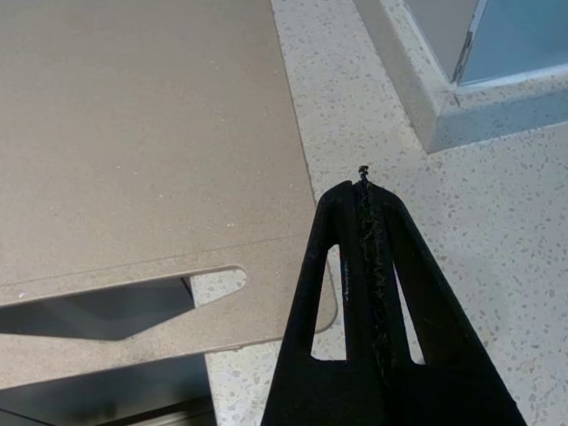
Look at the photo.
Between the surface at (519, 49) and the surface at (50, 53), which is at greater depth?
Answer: The surface at (50, 53)
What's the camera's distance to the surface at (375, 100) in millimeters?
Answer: 371 mm
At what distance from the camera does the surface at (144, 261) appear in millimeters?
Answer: 319 mm
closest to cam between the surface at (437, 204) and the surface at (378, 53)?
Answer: The surface at (437, 204)
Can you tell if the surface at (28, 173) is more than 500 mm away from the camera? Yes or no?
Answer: No
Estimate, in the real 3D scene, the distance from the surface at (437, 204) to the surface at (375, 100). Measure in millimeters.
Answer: 92 mm
